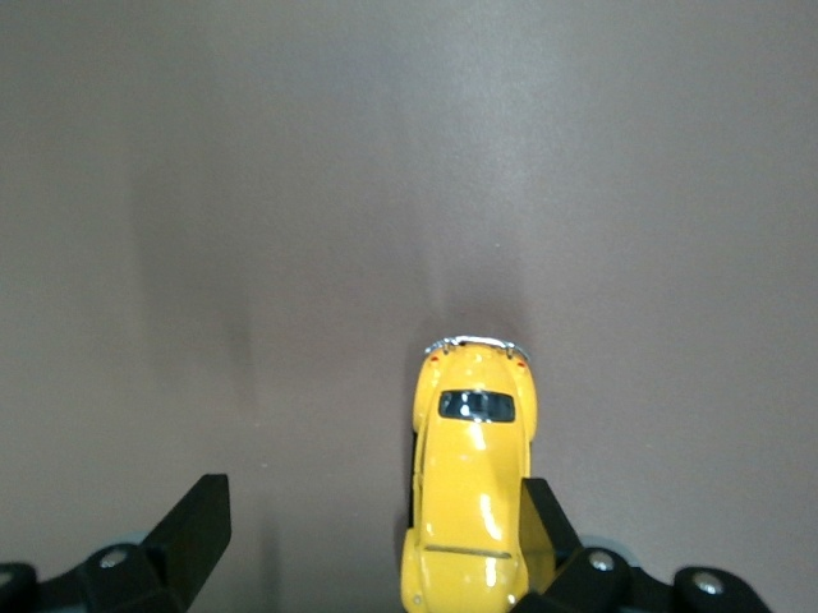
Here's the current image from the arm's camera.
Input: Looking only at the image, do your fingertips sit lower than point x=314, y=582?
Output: No.
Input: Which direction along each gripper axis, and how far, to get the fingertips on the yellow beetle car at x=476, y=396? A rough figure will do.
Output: The fingertips will meet the yellow beetle car at x=476, y=396 after a gripper-frame move of 3 centimeters to the right, 3 centimeters up and 2 centimeters forward.
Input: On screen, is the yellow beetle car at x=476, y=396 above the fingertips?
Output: Yes.
